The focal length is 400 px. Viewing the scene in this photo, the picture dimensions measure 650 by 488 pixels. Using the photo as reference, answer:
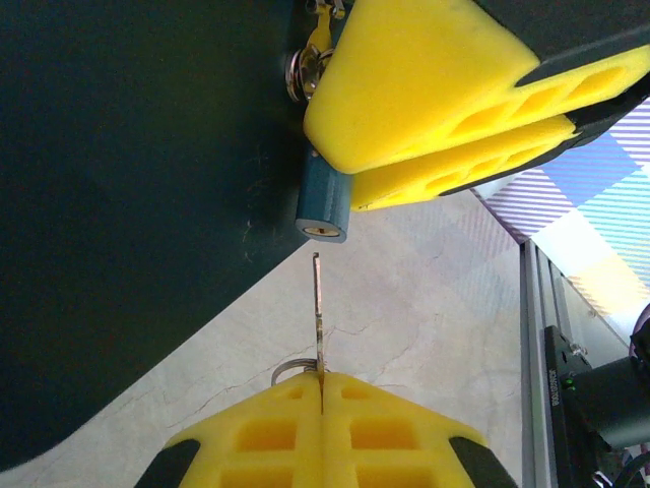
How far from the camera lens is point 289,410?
2.88 inches

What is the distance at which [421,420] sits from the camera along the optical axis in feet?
0.226

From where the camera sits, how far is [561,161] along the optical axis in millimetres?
561

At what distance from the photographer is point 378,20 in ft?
0.231

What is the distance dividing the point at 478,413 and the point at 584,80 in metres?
0.248

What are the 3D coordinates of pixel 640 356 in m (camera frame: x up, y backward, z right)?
(-0.091, -0.324, 0.264)

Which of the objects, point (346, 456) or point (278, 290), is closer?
point (346, 456)

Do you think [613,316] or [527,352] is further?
[613,316]

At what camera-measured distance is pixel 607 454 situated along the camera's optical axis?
0.323 m

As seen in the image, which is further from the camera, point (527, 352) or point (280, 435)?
point (527, 352)

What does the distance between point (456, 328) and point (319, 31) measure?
0.274 meters

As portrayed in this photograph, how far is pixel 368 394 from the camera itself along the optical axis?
0.258 feet

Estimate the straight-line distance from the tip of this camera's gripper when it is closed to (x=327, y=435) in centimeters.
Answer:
2.9

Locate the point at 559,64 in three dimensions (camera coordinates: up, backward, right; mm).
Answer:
(29, -64, 39)

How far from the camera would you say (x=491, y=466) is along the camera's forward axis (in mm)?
57

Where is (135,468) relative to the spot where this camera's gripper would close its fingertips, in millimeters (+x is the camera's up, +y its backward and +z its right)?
(-37, -35, -60)

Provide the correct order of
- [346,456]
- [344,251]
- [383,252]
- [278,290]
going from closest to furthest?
[346,456], [278,290], [344,251], [383,252]

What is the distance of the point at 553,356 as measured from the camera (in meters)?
0.387

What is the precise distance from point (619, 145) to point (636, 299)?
0.238 meters

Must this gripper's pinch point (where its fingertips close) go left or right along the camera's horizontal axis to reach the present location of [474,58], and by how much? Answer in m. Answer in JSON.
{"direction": "right", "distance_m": 0.025}

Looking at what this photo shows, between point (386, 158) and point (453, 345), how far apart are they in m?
0.254

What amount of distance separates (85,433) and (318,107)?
0.122 metres

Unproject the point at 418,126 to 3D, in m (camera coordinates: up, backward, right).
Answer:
(0.021, -0.071, 0.018)

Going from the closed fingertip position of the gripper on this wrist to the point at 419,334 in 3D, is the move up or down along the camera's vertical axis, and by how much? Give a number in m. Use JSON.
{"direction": "down", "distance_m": 0.027}

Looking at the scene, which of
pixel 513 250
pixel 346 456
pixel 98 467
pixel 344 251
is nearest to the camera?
pixel 346 456

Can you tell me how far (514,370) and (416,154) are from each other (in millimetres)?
323

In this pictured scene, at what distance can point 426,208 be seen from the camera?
412 mm
